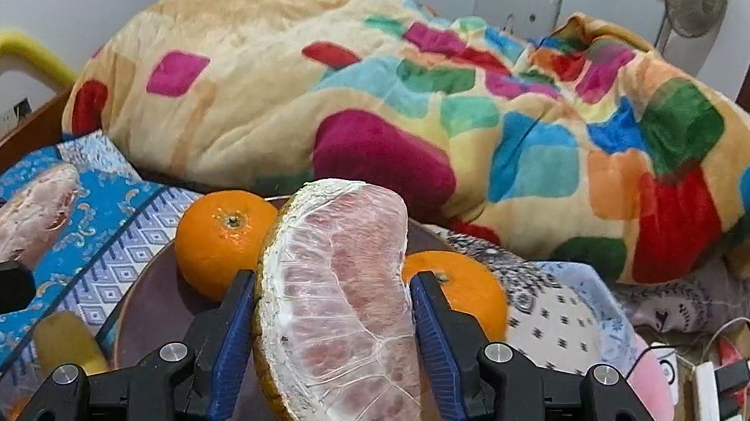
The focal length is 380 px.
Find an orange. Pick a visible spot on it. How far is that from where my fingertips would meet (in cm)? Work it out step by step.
Where the fingertips would meet: pixel (335, 294), depth: about 12.9 cm
Orange: pixel (222, 229), depth: about 17.8 cm
Forward = object depth - fingertip depth = 17.8 - 12.9 = 4.9 cm
Right of the fingertips: about -5.4 cm
Down from the fingertips: about -1.7 cm
Straight-line distance = sqrt(forward^2 + right^2 + down^2) = sqrt(4.9^2 + (-5.4)^2 + (-1.7)^2) = 7.5 cm
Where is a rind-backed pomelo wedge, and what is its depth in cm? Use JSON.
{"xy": [337, 364], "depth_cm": 9.2}
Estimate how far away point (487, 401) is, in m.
0.064
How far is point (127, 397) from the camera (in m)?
0.062
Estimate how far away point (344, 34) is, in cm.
64.1
